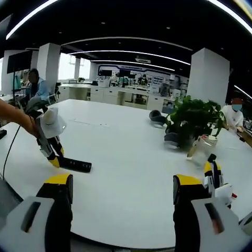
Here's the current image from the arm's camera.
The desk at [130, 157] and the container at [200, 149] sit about 0.31 meters from each other.
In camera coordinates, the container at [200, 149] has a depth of 0.39 meters.
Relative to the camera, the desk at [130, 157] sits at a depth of 0.43 meters.
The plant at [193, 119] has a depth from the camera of 0.50 meters.
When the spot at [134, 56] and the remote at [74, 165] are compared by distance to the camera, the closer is the remote at [74, 165].
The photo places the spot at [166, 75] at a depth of 5.05 meters.
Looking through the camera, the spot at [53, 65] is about 3.33 meters away.
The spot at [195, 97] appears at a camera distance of 2.58 meters.
